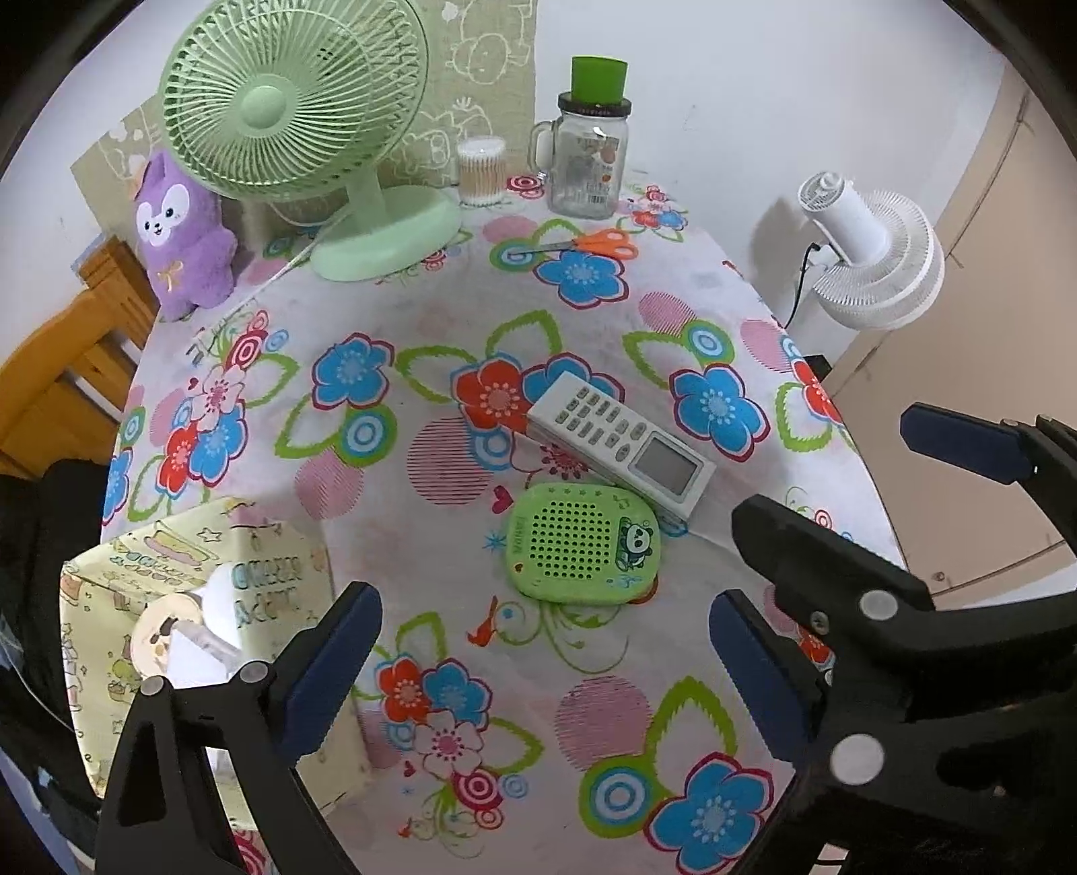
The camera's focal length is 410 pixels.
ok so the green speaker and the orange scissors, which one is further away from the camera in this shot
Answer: orange scissors
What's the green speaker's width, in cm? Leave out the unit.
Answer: 9.3
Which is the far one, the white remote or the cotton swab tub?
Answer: cotton swab tub
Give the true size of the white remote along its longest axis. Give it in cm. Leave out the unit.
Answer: 12.2
